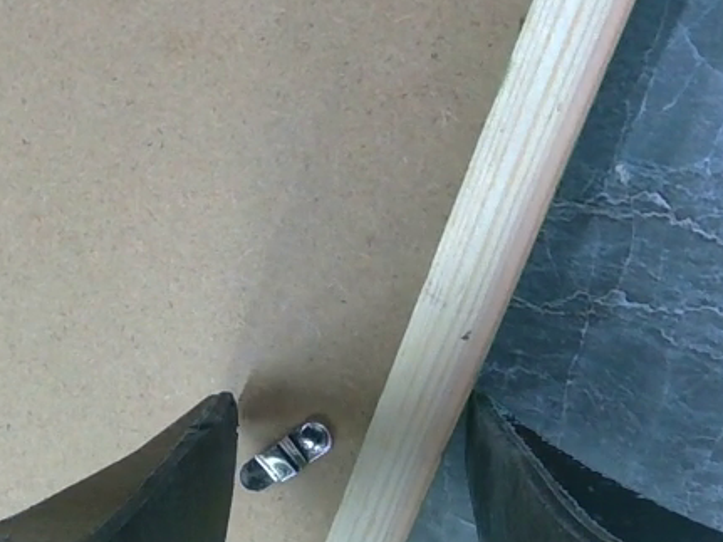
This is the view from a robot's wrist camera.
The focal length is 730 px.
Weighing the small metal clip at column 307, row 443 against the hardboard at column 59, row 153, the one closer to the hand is the small metal clip.
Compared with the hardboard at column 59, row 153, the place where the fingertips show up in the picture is lower.
